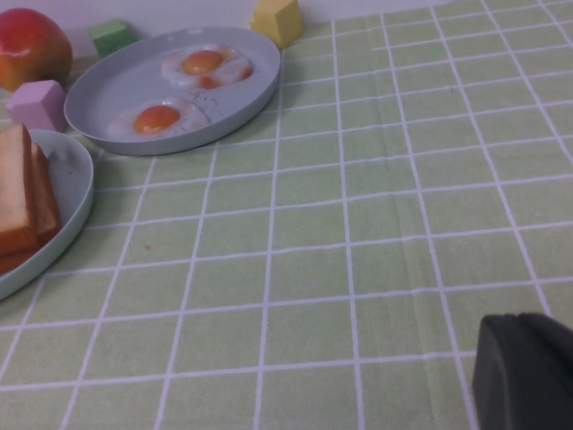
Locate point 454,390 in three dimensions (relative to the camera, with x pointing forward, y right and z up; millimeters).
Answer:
(244, 76, -80)

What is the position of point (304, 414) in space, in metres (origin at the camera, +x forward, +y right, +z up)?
(0.248, 0.008, -0.092)

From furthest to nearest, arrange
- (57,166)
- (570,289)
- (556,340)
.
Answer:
(57,166) → (570,289) → (556,340)

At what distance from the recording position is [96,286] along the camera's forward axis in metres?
0.330

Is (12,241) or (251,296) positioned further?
(12,241)

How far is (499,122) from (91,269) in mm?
291

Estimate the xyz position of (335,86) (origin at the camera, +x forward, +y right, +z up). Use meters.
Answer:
(0.450, 0.041, 0.107)

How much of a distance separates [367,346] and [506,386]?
185 mm

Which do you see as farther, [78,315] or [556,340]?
[78,315]

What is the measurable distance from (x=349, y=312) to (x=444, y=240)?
0.072 m

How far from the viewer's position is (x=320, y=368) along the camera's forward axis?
0.865 feet

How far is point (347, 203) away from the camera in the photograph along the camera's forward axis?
346mm

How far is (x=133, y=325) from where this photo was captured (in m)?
0.304

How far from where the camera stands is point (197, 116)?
1.451 feet

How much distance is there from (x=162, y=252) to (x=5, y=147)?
0.463 ft

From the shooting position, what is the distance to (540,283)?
0.907 ft

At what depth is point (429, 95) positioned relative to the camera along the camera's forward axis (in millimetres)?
418

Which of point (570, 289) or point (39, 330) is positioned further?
point (39, 330)

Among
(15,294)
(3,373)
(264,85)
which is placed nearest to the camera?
(3,373)

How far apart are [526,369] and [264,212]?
27.0 cm

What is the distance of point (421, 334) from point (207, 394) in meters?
0.110

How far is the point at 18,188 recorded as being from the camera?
0.347 meters

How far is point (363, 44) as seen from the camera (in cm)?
49.5
